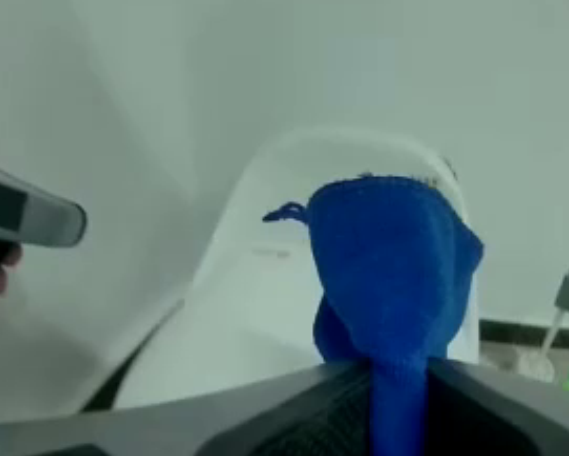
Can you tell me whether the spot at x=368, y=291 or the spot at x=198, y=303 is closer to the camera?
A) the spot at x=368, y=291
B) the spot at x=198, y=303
A
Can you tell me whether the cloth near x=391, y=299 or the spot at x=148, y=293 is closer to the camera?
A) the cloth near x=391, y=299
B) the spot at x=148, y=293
A
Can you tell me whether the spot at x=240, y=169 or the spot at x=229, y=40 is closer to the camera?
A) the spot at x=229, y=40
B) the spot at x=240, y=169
A
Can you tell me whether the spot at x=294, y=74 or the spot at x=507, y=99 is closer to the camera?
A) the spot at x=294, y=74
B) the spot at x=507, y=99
B
